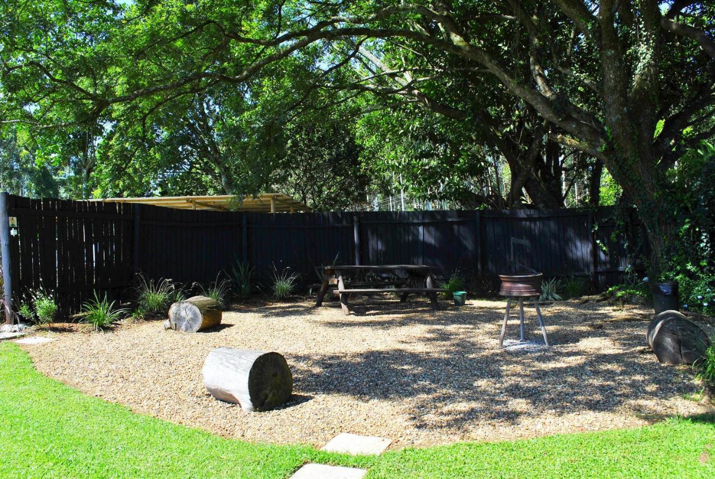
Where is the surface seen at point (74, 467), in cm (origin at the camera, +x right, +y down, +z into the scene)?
(-172, 138, 317)

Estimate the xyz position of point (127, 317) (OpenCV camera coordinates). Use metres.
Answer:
(-3.68, 1.25, 8.37)

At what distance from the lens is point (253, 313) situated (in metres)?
9.23

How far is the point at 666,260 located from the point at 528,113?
5.21 meters

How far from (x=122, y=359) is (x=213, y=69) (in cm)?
668

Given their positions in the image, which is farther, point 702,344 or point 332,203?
point 332,203

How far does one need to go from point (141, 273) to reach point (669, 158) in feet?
34.3

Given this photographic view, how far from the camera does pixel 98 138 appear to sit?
11172 mm

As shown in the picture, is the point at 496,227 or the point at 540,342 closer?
the point at 540,342

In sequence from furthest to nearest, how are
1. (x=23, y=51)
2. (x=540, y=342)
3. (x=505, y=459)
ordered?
(x=23, y=51) → (x=540, y=342) → (x=505, y=459)

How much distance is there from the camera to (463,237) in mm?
11820

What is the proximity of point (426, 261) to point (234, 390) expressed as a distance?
803 cm

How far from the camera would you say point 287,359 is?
598 cm

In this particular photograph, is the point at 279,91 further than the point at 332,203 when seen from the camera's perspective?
No

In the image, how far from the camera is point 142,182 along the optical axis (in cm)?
2238

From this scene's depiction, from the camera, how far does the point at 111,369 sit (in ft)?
18.0

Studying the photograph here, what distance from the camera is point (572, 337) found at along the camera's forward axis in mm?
6895

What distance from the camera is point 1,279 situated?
773 cm

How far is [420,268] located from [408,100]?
17.0 ft

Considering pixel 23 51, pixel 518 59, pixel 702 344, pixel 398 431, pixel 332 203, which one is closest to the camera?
pixel 398 431

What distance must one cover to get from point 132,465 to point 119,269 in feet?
21.2

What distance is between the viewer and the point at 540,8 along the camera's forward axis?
34.7ft

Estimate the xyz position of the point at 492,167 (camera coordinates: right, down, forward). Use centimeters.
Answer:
(432, -229, 1675)
